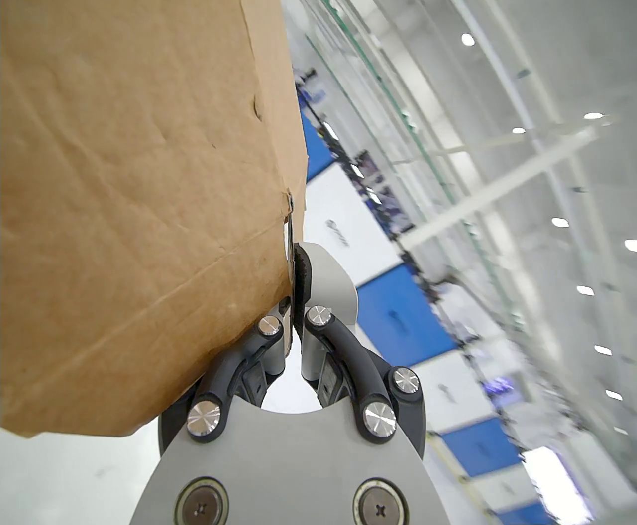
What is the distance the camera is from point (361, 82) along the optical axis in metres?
4.034

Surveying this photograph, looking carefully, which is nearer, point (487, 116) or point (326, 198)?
point (326, 198)

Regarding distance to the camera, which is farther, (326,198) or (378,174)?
(378,174)

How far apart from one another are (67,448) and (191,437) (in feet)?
1.181

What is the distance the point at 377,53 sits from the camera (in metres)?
3.754

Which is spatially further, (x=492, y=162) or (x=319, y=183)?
(x=492, y=162)

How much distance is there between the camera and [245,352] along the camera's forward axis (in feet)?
0.262

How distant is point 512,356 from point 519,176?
3676 millimetres

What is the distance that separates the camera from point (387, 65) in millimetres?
3778

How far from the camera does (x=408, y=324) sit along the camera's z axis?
304.4 cm

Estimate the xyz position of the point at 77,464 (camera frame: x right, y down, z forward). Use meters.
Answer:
(-0.254, 0.238, 0.256)

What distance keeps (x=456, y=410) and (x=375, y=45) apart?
5851mm

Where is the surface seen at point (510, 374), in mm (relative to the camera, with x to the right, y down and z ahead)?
(4422, 2408, 4579)

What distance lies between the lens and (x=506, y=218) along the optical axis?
401.4 cm

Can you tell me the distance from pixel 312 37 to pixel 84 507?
5.575m

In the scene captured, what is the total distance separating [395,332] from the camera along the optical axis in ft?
10.222

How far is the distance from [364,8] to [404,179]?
285.2cm

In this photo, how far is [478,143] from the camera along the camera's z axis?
12.312 ft

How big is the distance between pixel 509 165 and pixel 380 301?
3.522 metres

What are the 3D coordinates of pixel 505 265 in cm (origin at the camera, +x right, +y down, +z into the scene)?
(396.4, 13.5, 429.8)

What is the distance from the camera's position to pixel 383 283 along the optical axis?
291.3cm

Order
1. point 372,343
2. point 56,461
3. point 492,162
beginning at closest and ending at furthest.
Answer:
point 56,461
point 372,343
point 492,162

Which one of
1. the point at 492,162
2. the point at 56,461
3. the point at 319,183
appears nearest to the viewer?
the point at 56,461
